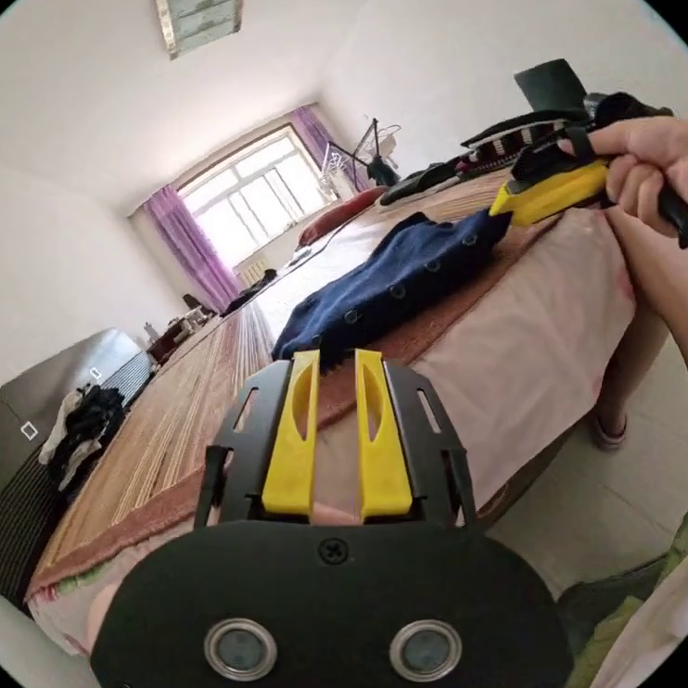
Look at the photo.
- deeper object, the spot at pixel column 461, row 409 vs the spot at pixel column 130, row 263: the spot at pixel column 130, row 263
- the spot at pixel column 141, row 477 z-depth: 40 centimeters
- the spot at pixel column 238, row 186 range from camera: 435 centimeters
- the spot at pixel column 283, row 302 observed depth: 94 centimeters
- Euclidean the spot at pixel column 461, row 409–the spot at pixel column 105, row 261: 413 centimeters
